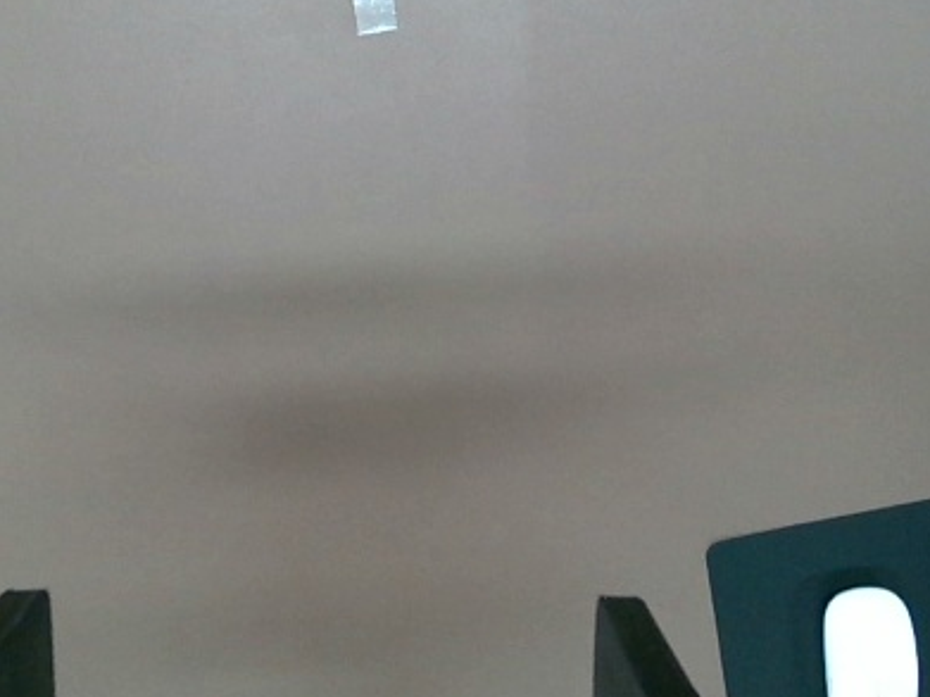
how far to the small tape scrap near (372, 8) from the fingertips About 44.1 cm.
